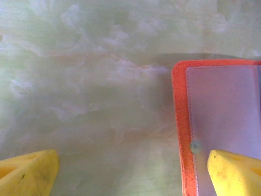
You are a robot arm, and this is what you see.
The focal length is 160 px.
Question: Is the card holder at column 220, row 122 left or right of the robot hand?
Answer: Right.

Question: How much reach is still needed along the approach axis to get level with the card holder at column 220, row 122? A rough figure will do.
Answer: 0.02 m.

